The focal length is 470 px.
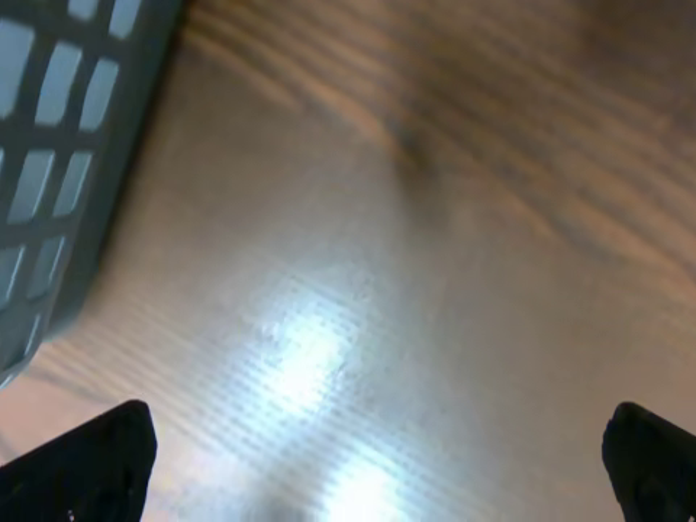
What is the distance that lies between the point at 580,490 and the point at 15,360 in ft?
0.879

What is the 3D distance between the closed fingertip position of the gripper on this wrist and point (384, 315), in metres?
0.137

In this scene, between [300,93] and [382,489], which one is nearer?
[300,93]

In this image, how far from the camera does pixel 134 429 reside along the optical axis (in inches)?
3.60

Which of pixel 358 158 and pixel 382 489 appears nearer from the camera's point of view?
pixel 358 158

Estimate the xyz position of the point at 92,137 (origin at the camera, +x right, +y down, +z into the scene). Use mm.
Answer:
(-100, -48, 190)

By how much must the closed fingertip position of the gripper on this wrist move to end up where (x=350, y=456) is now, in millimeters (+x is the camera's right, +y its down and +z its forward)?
(-4, 68, 150)

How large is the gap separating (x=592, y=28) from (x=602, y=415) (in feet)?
0.586

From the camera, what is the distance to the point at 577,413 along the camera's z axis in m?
0.221

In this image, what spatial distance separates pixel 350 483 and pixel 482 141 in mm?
185

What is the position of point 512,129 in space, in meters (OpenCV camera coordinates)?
(0.075, -0.059, 0.209)

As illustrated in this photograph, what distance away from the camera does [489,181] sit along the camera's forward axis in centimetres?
21.4

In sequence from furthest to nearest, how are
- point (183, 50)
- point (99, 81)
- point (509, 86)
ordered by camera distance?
point (183, 50) > point (509, 86) > point (99, 81)

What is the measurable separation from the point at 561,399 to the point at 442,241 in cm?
9.7

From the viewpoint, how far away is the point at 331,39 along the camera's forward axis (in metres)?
0.217

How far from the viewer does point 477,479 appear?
0.769ft

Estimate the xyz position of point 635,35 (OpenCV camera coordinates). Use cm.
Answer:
(12.5, -9.8, 19.4)

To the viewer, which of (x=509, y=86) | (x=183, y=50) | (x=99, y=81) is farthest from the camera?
(x=183, y=50)

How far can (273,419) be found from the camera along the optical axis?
24.9 cm

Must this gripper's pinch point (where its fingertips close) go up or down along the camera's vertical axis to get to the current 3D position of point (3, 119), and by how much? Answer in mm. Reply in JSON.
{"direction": "up", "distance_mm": 75}

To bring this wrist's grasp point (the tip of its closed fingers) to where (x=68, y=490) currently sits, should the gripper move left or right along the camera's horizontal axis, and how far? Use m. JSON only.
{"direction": "left", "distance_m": 0.048}

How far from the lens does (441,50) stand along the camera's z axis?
209 mm

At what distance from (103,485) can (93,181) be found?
15.9 cm

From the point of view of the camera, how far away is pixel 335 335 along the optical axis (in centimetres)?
23.7

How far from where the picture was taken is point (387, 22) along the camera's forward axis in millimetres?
212

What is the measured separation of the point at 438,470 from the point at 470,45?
20.6cm

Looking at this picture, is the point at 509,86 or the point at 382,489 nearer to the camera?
the point at 509,86
